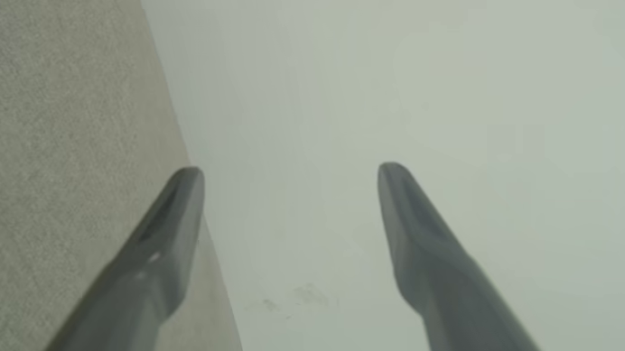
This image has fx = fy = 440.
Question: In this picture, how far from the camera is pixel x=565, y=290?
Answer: 91.8 cm

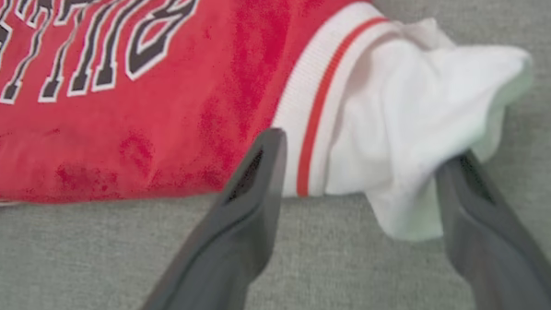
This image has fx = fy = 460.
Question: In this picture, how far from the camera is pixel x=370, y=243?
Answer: 15.2 cm

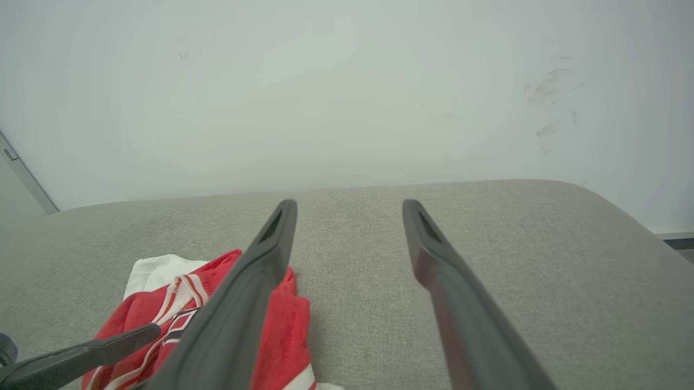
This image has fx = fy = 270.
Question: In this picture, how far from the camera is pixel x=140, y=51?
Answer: 55.2 cm

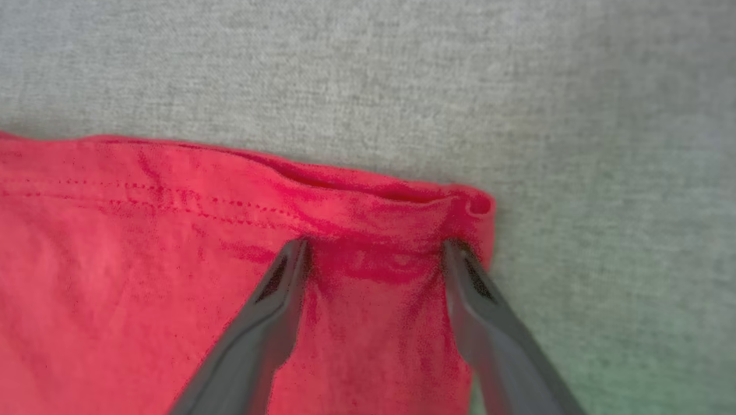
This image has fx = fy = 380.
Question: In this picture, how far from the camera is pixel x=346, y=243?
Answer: 9.8 cm

